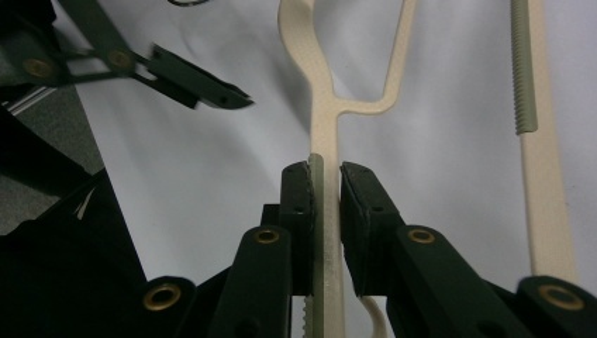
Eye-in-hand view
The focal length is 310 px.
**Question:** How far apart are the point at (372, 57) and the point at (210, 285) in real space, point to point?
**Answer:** 6.4 in

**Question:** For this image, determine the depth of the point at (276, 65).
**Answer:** 7.6 in

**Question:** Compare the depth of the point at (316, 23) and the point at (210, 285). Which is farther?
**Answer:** the point at (316, 23)

